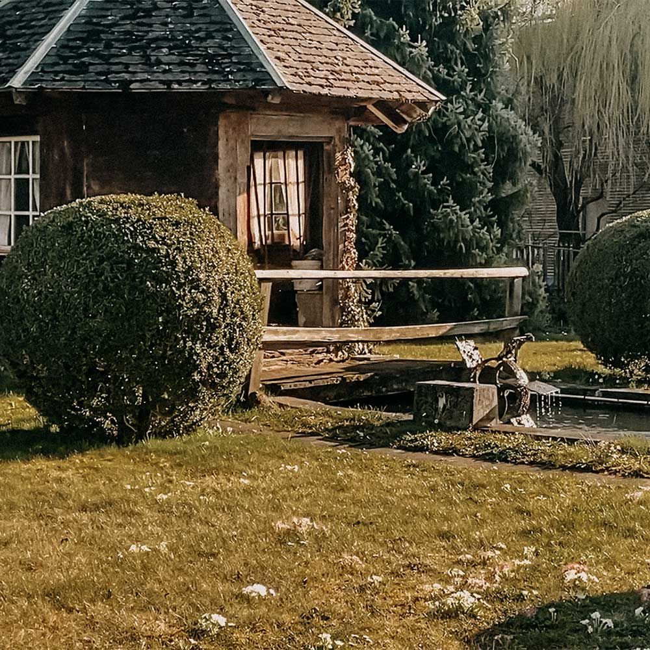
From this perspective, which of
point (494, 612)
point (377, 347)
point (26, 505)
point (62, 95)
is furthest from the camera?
point (377, 347)

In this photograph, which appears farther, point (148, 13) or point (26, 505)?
point (148, 13)

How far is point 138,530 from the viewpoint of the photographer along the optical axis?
6.77m

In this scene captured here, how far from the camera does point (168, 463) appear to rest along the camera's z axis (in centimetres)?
862

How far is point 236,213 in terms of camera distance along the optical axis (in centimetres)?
1332

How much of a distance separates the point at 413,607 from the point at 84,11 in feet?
33.2

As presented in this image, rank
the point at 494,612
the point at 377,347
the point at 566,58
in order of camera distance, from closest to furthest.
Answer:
the point at 494,612 → the point at 377,347 → the point at 566,58

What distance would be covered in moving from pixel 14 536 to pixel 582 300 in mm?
8929

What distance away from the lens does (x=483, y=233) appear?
1920 cm

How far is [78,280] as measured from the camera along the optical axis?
8789mm

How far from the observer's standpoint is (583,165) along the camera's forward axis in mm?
25484

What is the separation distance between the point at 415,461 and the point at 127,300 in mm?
2426

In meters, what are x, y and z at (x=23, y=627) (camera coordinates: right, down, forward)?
(-1.34, 1.35, 5.27)

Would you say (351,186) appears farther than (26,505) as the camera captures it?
Yes

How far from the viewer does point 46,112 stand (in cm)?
1348

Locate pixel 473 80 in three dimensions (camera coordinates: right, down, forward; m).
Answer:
(2.52, -4.15, 20.08)

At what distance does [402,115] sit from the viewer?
15.1 m

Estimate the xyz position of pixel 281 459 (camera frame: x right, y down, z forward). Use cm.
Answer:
(-32, 100, 882)

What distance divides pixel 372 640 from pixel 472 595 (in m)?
0.72

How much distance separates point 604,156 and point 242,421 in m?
16.8

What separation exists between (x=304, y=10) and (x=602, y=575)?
36.0 ft

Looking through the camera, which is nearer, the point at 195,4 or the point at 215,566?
the point at 215,566

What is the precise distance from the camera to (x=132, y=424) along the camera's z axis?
9258 mm
